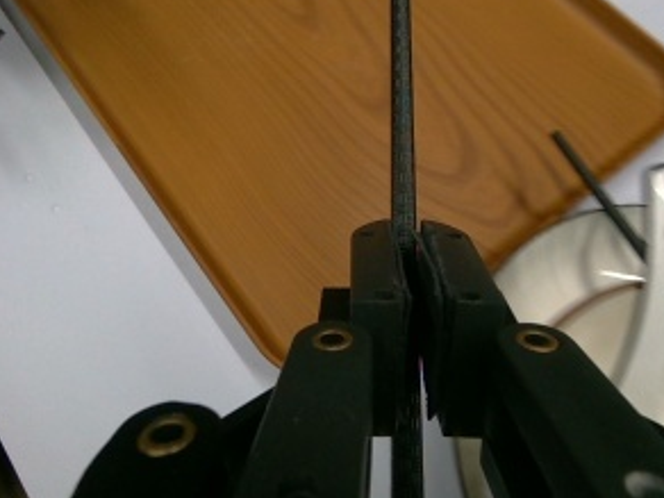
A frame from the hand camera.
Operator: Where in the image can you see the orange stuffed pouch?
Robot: I can't answer that: there isn't an orange stuffed pouch in the photo.
Operator: Locate the tray and estimate the distance from the camera (cm).
Robot: [258, 108], 24.9cm
Operator: depth of the surface at [285, 260]
(in cm) Use a full sentence.
Robot: The distance between the lens and the surface at [285, 260] is 21.9cm.
Operator: Which is farther out, the surface at [571, 187] or the surface at [528, 355]? Use a full sentence.
Robot: As for the surface at [571, 187] and the surface at [528, 355], the farther away is the surface at [571, 187].
